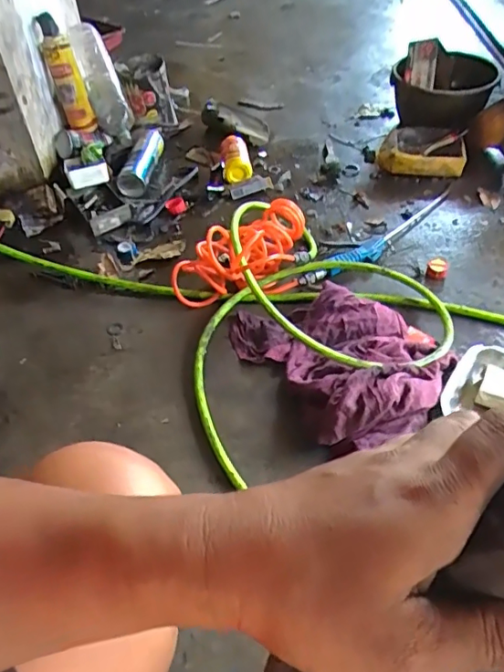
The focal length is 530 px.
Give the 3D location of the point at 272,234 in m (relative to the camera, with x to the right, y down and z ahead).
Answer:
(0.040, -0.199, 1.040)

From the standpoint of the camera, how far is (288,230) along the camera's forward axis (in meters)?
1.054

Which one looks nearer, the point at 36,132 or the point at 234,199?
the point at 36,132

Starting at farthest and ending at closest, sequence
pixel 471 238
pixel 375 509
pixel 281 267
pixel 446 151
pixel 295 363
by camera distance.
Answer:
1. pixel 446 151
2. pixel 471 238
3. pixel 281 267
4. pixel 295 363
5. pixel 375 509

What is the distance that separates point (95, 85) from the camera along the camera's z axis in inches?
53.06

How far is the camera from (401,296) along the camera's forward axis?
975 millimetres

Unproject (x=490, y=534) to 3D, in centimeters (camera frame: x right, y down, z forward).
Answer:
(8.3, 6.9, 18.4)

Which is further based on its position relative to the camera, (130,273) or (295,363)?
(130,273)

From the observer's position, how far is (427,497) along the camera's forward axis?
7.29 inches

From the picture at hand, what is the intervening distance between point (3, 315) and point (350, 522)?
40.96 inches

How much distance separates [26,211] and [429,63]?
1.046 meters

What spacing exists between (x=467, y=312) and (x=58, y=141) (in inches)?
41.76

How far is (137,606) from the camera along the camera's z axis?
0.197 m

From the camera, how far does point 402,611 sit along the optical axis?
0.169 meters

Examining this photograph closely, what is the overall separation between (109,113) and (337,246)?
0.751 meters

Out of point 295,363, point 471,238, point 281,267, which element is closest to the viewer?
point 295,363

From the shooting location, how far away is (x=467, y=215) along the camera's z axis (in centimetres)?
117.8

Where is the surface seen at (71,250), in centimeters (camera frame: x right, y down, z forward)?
(-40.1, -19.0, 118.2)

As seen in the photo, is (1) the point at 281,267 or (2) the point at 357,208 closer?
(1) the point at 281,267

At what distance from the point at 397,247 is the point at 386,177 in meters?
0.280

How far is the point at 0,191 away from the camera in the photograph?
4.061 ft

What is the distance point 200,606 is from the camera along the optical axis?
0.184m

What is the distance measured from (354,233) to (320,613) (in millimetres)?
1020
